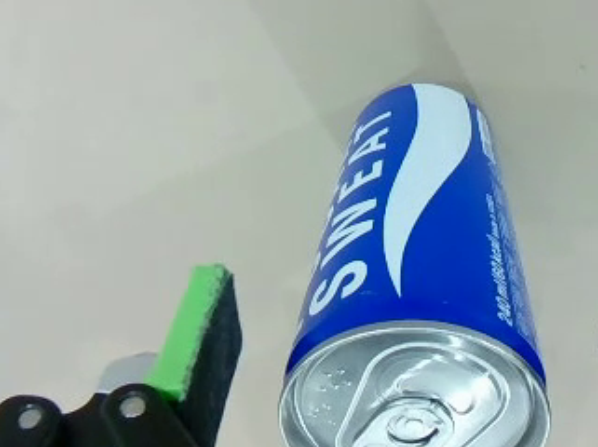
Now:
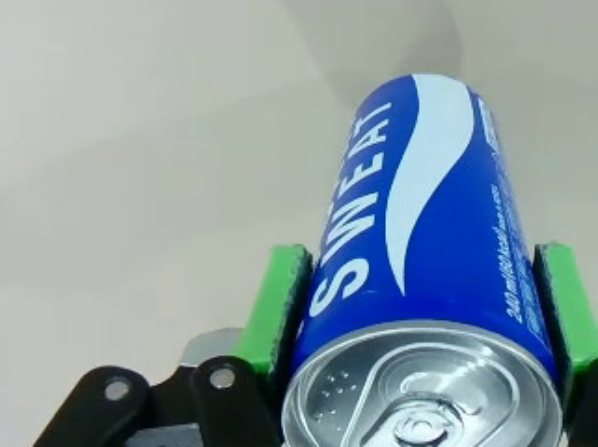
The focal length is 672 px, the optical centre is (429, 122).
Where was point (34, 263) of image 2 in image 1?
[30, 296]
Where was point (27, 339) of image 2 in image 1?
[36, 372]
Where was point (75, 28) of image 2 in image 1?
[30, 58]
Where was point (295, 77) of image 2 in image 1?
[247, 84]
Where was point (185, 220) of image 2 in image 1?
[163, 244]
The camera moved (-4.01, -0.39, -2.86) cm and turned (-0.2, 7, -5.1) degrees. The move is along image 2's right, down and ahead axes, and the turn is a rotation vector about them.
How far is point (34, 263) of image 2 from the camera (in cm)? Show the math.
Same point in image 1: (30, 296)
Lens distortion: too large to triangulate
Depth ≈ 27.4 cm
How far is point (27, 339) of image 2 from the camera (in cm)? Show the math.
Same point in image 1: (36, 372)
Lens distortion: too large to triangulate
Depth ≈ 29.1 cm
